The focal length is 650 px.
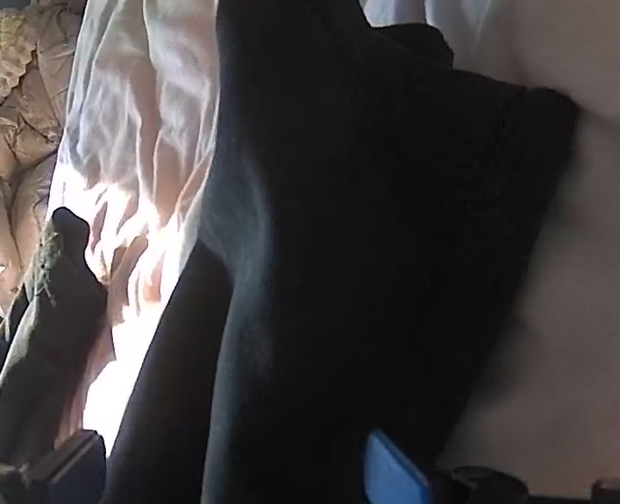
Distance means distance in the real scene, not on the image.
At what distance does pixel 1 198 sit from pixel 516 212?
1.178 meters

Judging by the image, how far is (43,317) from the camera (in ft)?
1.473

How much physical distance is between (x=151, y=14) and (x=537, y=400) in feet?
1.418

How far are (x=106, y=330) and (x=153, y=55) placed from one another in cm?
21.2

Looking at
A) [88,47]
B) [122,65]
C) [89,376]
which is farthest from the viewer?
[88,47]

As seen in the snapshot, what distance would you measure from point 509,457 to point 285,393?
64mm

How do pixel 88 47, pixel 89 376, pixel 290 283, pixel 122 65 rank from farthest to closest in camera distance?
1. pixel 88 47
2. pixel 122 65
3. pixel 89 376
4. pixel 290 283

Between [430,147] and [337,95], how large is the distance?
1.04 inches

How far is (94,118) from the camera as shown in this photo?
53.7 cm

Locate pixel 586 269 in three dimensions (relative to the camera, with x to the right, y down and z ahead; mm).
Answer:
(71, 4, 159)

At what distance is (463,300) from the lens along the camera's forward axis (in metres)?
0.170

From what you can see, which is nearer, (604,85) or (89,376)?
(604,85)

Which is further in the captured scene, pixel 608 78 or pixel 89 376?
pixel 89 376

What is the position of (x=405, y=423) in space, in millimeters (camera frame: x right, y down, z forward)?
(25, 44, 166)

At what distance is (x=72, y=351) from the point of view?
0.457 m

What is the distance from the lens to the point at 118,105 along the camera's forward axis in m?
0.506

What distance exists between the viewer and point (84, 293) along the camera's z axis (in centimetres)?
44.8

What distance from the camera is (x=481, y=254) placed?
0.170 metres

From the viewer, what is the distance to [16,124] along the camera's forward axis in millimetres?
1127

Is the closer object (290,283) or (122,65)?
(290,283)

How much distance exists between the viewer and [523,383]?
0.167 meters

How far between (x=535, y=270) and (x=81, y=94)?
52.0cm

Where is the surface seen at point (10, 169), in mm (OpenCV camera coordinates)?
(-571, -166, 1163)
